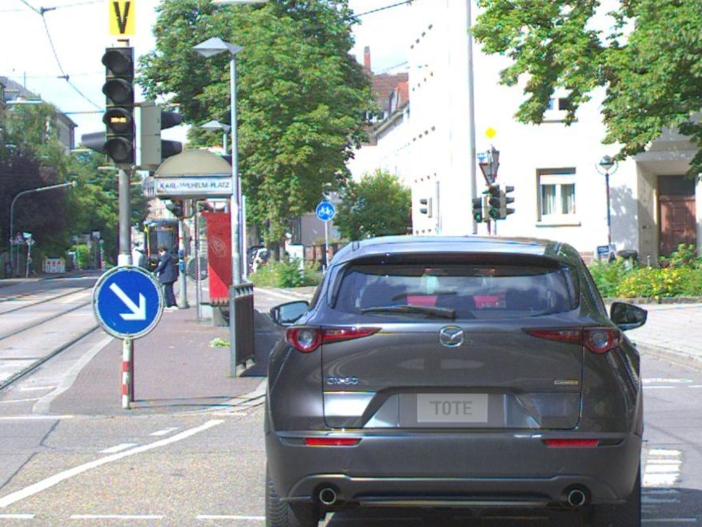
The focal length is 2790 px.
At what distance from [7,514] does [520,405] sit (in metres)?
3.97

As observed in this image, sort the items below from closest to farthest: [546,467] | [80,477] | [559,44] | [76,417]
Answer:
[546,467]
[80,477]
[76,417]
[559,44]

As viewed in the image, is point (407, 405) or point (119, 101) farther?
point (119, 101)

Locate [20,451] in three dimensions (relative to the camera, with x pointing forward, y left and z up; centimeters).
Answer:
(2004, 236, -134)

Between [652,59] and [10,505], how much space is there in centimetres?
5748

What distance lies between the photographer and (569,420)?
12.3 m

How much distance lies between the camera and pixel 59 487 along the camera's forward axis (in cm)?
1695

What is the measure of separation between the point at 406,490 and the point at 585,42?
6110 centimetres

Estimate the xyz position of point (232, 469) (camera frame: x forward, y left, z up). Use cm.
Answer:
(1840, 78, -135)

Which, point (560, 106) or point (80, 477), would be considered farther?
point (560, 106)

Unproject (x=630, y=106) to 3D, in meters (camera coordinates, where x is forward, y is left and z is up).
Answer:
(75.44, -7.58, 4.23)

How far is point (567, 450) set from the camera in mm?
12343

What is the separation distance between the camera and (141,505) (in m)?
15.8

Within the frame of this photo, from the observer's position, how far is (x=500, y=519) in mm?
12870

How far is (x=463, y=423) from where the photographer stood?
12373 mm

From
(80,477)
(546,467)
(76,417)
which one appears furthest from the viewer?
(76,417)

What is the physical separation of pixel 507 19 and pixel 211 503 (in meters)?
59.2

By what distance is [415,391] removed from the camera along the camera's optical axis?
1235 cm

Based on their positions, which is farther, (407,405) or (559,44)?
(559,44)

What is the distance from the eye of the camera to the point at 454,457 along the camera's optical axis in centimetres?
1227

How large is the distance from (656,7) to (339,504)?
6150 cm

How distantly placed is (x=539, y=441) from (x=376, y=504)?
30.8 inches

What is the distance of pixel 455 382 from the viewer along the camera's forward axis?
12341 mm
